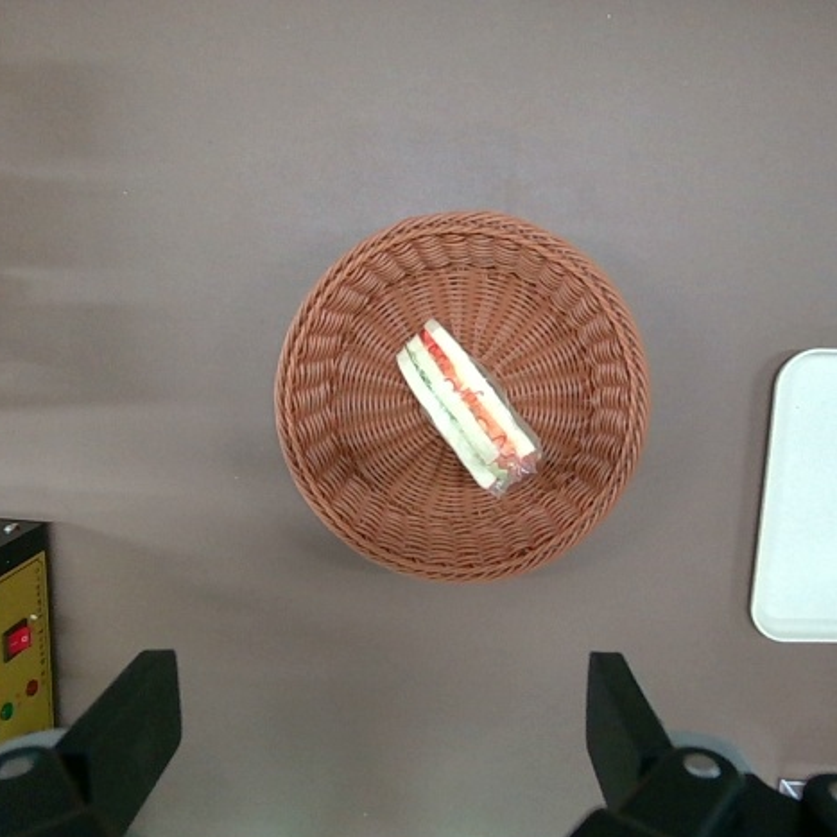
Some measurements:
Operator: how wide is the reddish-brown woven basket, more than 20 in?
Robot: No
